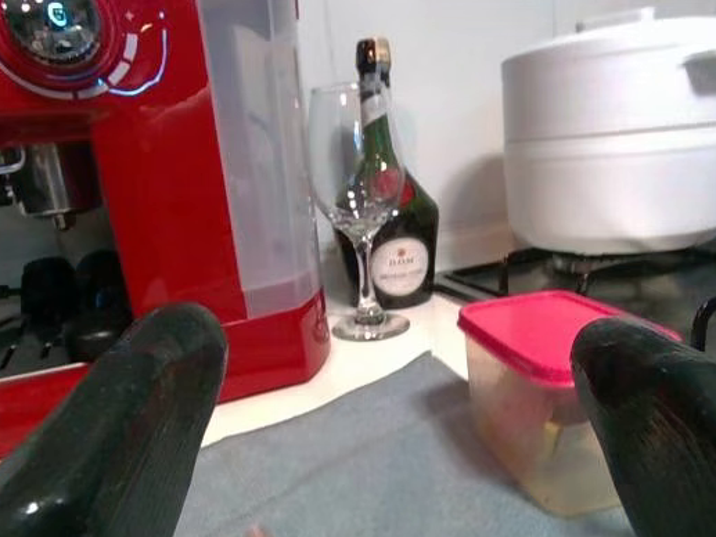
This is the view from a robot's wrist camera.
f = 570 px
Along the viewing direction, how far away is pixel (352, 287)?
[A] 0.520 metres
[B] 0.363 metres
A
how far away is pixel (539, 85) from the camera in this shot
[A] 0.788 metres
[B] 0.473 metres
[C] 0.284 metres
B
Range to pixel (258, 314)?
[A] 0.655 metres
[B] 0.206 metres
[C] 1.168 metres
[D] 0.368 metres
D
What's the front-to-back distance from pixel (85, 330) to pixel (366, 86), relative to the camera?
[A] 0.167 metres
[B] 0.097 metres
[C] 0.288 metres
A
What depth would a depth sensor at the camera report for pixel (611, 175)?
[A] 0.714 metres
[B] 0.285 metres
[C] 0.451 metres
C
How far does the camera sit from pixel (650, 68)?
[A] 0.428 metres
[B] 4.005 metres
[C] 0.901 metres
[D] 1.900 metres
A
